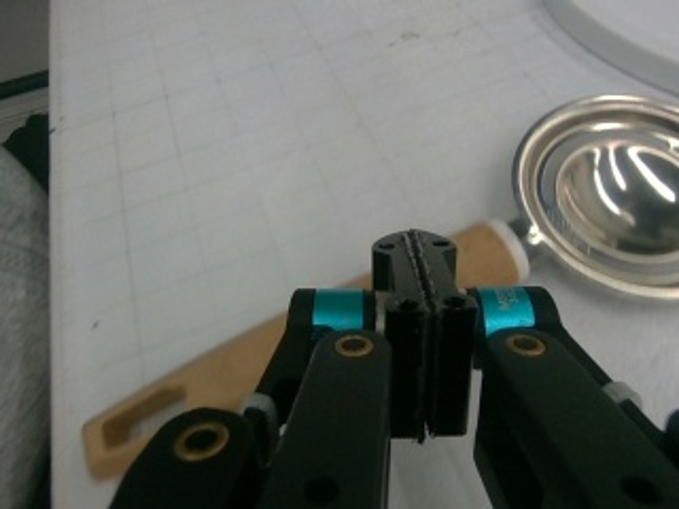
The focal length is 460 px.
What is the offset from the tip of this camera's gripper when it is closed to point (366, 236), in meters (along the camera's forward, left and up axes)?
(0.041, 0.006, 0.012)

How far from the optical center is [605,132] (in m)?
0.159

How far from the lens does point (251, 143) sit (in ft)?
0.606

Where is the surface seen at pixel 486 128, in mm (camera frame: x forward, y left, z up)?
(169, -55, 47)

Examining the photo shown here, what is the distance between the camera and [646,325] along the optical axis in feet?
0.396

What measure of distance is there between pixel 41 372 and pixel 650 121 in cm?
25.6

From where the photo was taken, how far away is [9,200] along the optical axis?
24.5cm

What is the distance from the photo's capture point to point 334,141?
0.179 meters

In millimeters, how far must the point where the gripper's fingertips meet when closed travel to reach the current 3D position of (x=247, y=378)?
43

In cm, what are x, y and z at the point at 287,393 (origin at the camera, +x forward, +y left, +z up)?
(7.3, 0.8, -2.2)

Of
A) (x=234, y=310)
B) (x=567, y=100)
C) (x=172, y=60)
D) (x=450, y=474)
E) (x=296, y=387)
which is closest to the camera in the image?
(x=296, y=387)

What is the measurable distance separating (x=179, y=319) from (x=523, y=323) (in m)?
0.108

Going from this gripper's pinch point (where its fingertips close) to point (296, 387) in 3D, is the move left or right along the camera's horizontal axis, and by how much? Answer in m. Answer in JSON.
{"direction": "left", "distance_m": 0.021}

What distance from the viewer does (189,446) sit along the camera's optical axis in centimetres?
5.7

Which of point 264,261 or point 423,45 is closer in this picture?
point 264,261

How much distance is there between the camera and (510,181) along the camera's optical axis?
15.5 centimetres

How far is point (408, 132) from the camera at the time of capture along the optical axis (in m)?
0.175

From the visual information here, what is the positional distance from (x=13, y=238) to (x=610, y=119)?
26.4 centimetres

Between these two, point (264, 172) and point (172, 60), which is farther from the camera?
point (172, 60)

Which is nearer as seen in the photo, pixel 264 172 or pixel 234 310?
pixel 234 310

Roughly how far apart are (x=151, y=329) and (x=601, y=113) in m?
0.172

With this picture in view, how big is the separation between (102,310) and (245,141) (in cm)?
8.2

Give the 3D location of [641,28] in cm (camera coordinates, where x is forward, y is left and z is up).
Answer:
(17.0, -11.6, 8.7)

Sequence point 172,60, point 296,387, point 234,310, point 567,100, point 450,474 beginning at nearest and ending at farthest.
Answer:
point 296,387, point 450,474, point 234,310, point 567,100, point 172,60

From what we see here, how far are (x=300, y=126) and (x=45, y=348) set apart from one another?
144 millimetres

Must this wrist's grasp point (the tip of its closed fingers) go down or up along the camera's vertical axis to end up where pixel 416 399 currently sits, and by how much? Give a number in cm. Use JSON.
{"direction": "down", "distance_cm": 1.8}

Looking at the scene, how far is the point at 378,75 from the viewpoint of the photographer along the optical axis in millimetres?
195
